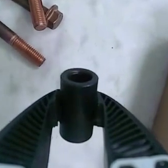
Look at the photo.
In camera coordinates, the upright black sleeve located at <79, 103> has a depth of 0.115m.
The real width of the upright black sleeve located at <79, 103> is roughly 0.020m.
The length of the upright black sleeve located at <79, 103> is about 0.041m.
